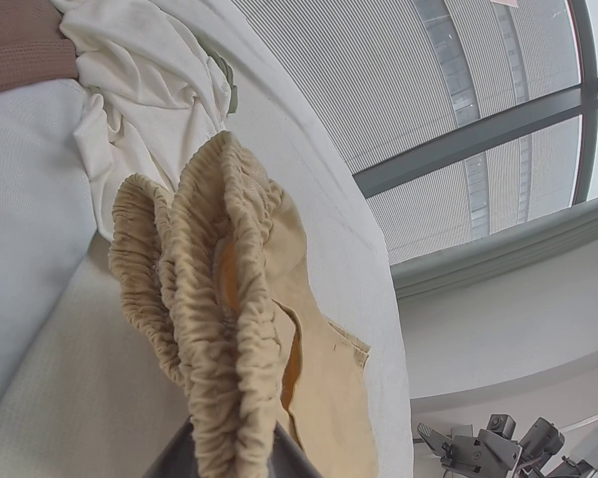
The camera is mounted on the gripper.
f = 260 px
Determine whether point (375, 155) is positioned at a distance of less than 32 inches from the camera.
No
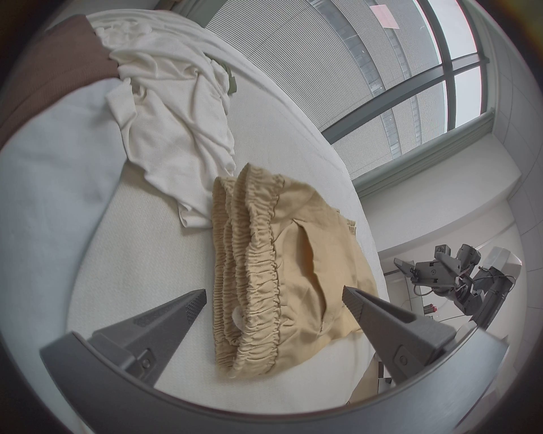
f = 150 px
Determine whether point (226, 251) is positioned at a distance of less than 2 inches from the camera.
No
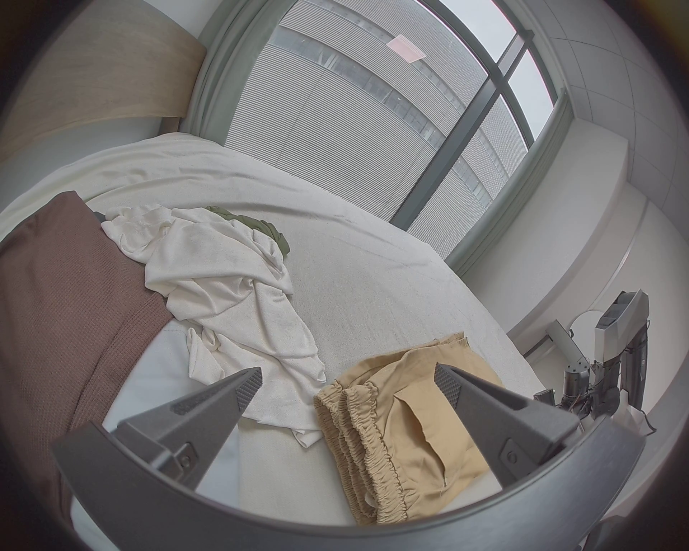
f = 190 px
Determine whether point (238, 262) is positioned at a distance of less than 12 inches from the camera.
Yes
